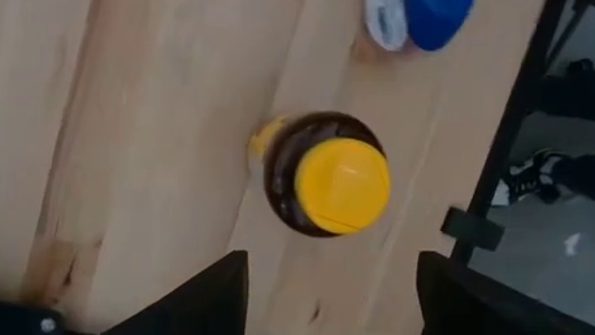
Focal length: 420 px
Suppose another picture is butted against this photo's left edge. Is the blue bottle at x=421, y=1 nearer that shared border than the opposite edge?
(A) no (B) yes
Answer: A
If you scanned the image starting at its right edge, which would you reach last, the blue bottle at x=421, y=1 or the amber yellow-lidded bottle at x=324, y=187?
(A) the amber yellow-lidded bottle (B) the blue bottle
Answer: A
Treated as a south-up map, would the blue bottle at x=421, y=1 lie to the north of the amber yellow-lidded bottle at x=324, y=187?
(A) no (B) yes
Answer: A
